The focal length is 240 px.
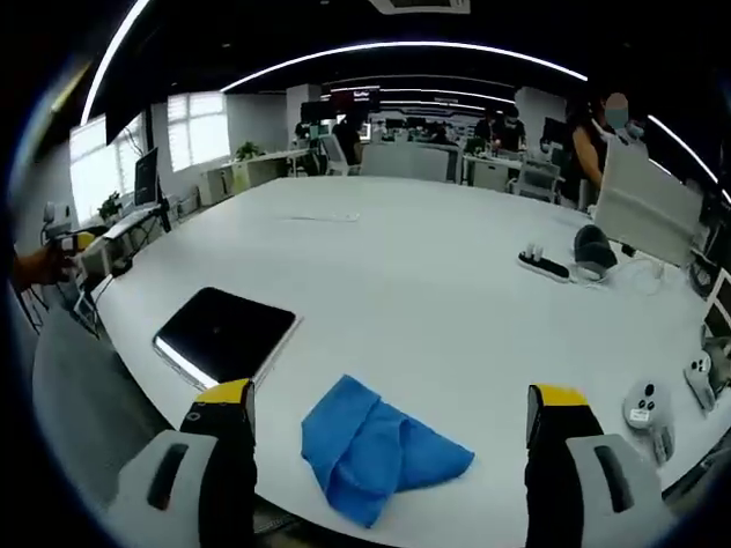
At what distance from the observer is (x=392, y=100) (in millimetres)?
4509

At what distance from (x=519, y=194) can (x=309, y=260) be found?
97.89 inches

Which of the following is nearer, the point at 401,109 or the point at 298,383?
the point at 298,383

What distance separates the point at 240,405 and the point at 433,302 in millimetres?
310

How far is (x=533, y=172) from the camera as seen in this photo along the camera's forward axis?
6.263 ft

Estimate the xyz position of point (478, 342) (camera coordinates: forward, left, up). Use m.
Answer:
(0.275, -0.142, -0.087)

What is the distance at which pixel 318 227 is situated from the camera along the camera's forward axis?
0.62 m

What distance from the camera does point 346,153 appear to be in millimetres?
2166

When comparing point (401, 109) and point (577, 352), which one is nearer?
point (577, 352)

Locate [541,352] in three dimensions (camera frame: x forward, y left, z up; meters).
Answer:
(0.246, -0.230, -0.103)

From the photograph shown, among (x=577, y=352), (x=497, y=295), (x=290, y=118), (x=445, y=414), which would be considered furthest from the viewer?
(x=290, y=118)

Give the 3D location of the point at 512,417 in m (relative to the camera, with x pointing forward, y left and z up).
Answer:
(0.181, -0.148, -0.147)

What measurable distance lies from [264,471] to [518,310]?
0.39 meters

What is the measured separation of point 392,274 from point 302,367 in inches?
8.80

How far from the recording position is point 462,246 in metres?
0.50

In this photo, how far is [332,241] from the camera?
537mm

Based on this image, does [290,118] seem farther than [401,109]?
Yes

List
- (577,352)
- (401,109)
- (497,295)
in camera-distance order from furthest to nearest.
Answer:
(401,109) > (497,295) > (577,352)

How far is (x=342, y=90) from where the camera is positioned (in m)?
2.35

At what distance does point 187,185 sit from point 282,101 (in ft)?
10.88

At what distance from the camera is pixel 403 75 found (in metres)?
4.09

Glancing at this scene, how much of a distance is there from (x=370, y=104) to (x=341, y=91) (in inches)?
17.37

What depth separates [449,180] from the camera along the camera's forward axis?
1.11 meters
